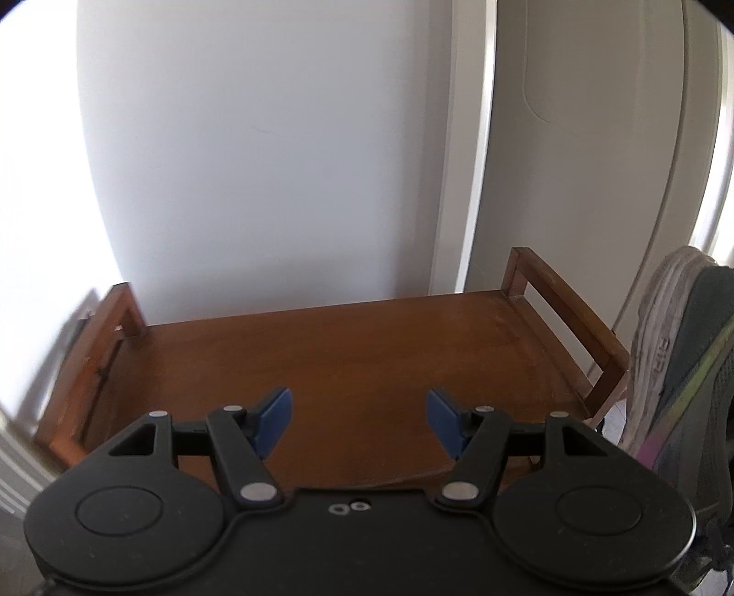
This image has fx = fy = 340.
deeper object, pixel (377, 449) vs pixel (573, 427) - Pixel (377, 449).
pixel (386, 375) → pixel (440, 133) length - 35.4 cm.
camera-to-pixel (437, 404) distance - 12.4 cm.
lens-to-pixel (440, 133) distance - 44.6 cm.
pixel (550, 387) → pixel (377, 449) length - 22.9 cm.
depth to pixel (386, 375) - 39.6 cm.
